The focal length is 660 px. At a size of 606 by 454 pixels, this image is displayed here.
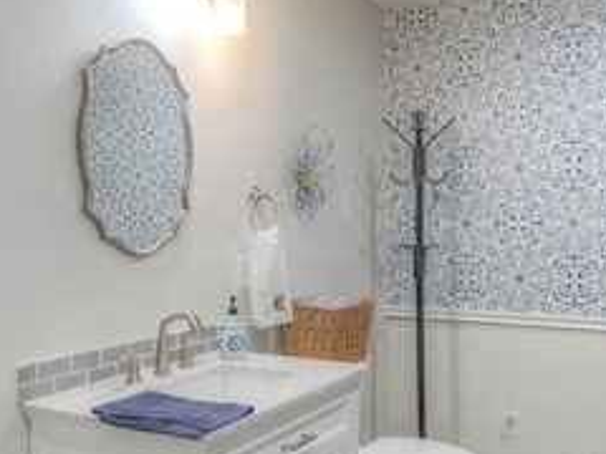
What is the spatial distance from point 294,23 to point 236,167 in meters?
0.71

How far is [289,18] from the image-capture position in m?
2.66

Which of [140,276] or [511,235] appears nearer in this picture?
[140,276]

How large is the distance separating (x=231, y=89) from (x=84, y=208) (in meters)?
0.75

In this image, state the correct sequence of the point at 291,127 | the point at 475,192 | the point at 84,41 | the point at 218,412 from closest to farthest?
1. the point at 218,412
2. the point at 84,41
3. the point at 291,127
4. the point at 475,192

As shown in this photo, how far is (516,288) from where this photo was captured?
3020 mm

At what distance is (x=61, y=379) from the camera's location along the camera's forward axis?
5.57 ft

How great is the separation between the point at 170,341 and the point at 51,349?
0.39 m

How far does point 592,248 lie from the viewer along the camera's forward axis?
2.85 m

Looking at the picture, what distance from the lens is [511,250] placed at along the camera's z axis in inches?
120

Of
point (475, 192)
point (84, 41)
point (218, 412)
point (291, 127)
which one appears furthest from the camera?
point (475, 192)

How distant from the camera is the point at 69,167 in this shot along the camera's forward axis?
1.77 m

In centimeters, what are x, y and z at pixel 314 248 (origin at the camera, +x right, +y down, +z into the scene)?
(6, 10, 279)

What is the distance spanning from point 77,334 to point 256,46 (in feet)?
4.05

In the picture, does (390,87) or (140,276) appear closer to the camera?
(140,276)

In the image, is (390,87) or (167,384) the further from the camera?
(390,87)

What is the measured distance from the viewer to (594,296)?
9.29 feet

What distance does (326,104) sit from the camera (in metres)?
2.91

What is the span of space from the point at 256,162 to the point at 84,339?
95cm

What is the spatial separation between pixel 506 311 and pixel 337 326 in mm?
1030

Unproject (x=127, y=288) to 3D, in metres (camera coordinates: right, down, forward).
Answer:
(-0.48, 0.18, 1.91)

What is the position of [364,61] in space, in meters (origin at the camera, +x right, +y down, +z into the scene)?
(0.31, -0.78, 3.24)

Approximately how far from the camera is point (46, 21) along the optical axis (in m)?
1.74
